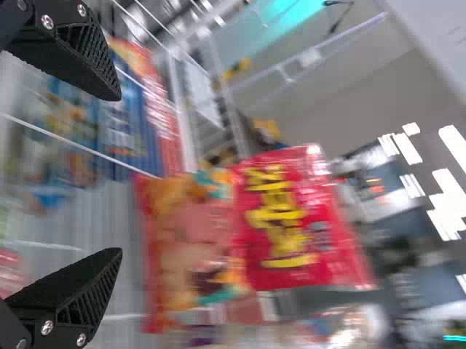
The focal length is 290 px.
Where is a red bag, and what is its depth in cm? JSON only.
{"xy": [293, 243], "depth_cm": 27.3}
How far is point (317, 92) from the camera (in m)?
1.670
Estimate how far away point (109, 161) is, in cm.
40.7
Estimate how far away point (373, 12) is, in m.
1.592
